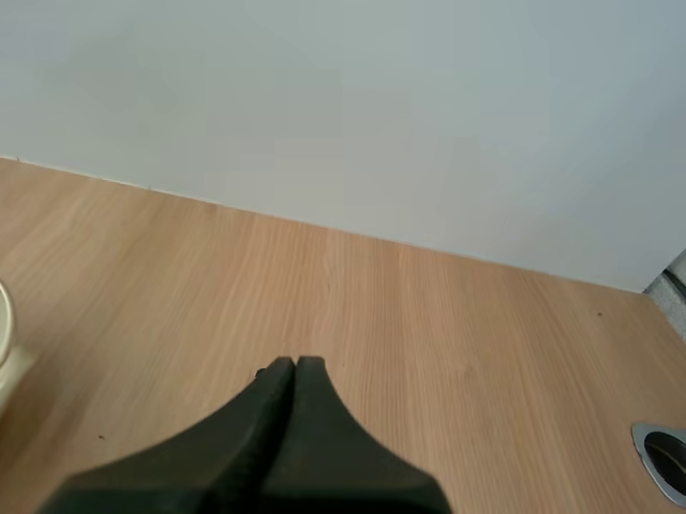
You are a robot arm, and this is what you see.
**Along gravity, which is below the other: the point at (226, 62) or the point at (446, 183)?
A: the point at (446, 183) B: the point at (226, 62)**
A

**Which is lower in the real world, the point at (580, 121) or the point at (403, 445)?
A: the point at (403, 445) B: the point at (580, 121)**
A

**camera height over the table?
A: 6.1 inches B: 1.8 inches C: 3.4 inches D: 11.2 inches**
D

